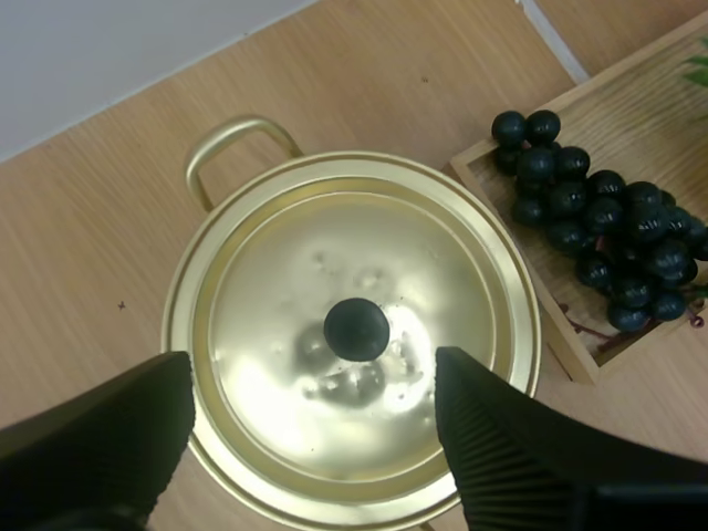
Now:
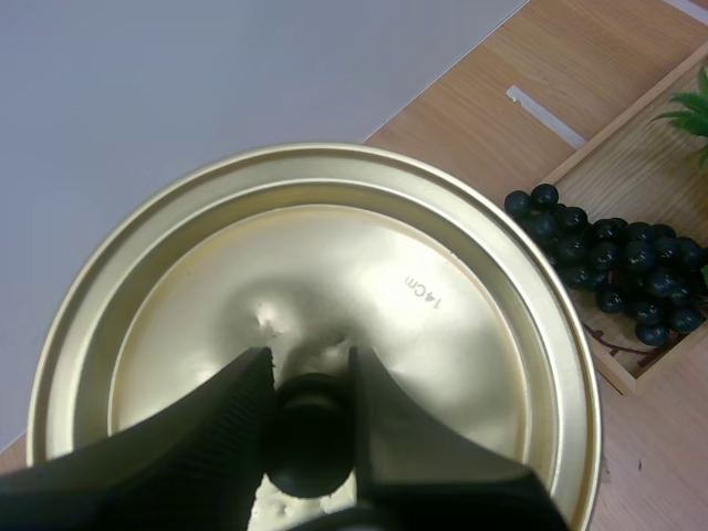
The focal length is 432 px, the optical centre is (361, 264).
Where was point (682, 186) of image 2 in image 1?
[679, 153]
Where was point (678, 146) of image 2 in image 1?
[684, 107]
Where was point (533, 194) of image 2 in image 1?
[531, 120]
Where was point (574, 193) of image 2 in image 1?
[569, 133]
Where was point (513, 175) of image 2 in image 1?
[499, 97]
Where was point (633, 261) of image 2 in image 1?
[641, 227]
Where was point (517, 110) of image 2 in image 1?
[517, 14]
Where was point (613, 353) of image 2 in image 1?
[577, 331]
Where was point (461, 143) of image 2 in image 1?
[443, 39]
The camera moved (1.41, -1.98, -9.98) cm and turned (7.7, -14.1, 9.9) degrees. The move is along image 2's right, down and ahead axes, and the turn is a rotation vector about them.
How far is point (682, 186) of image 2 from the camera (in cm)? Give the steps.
Match in image 1: (679, 153)
Lens distortion: small
Corrected for the turn = (679, 153) rotated by (-7.7, 14.1, -9.9) degrees = (838, 120)
Parallax in x = 838 - 682 = 156 px
Pixels from centre = 838 - 361 = 477 px
Depth = (focal length · move right - pixels from centre · move ahead) / parallax = (432 · 1.41 - 477 · (-9.98)) / 156 = (609.12 - (-4760.46)) / 156 = 5369.58 / 156 = 34.4 cm
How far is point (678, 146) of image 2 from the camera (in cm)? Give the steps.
Match in image 1: (684, 107)
Lens distortion: small
Corrected for the turn = (684, 107) rotated by (-7.7, 14.1, -9.9) degrees = (827, 68)
Parallax in x = 827 - 678 = 149 px
Pixels from centre = 827 - 361 = 466 px
Depth = (focal length · move right - pixels from centre · move ahead) / parallax = (432 · 1.41 - 466 · (-9.98)) / 149 = (609.12 - (-4650.68)) / 149 = 5259.8 / 149 = 35.3 cm
